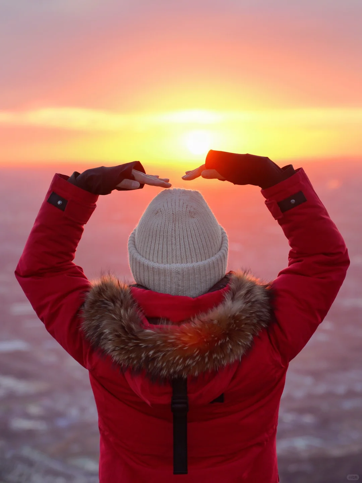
distance from camera to the fur collar?
136 centimeters.
the depth at the white knit beanie?
148 centimeters.
How far would I have to move to get from the black strap on back seen at 179,425 to the jacket sleeve seen at 304,263 in a straight line?
45 centimeters.
I want to know how far pixel 191,385 is from the camera.
139 centimeters.
